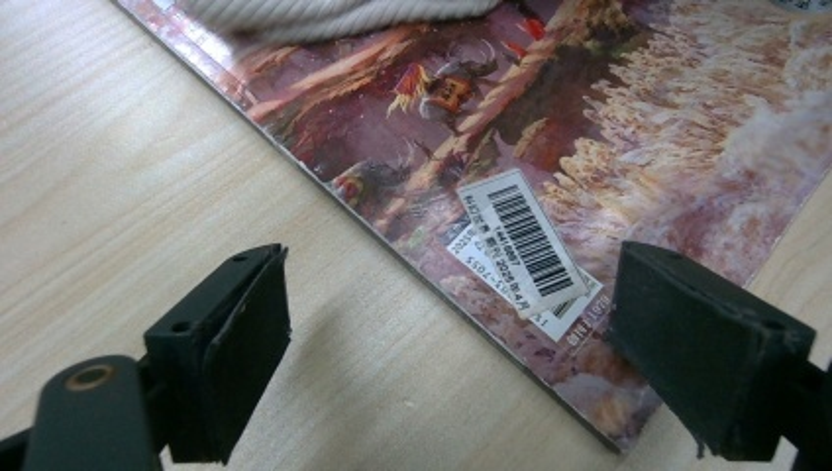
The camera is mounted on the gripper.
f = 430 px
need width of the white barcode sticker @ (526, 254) approx. 1.9 cm
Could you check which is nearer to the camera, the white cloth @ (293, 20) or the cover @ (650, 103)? the cover
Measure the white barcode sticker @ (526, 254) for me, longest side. approx. 3.9 cm
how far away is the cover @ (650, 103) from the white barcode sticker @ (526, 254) approx. 6.5 cm
